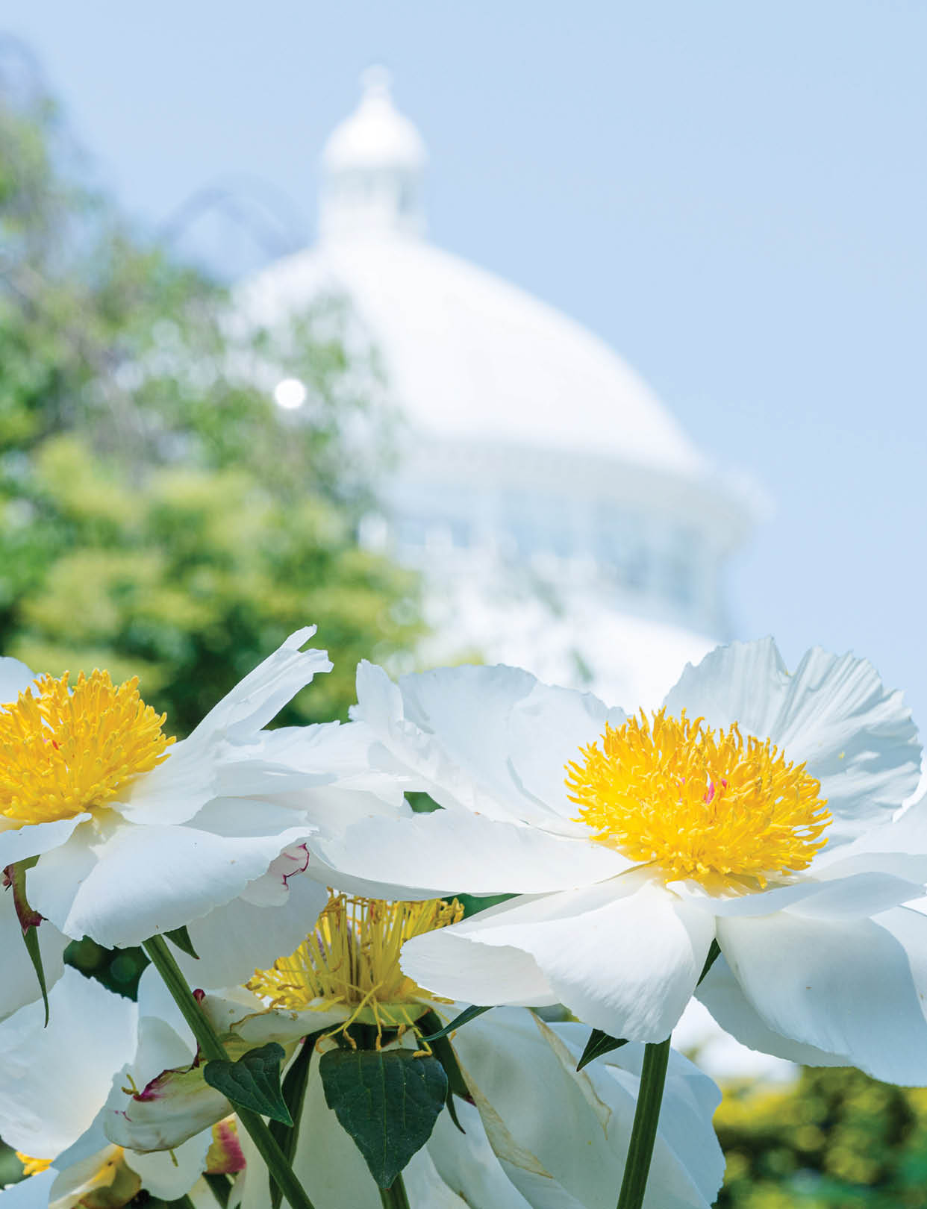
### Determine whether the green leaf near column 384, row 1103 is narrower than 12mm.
no

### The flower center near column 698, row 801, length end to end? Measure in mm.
60

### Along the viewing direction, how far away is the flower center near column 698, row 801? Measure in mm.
492

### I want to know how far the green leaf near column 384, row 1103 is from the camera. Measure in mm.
455

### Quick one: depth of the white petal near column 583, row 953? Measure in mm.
440

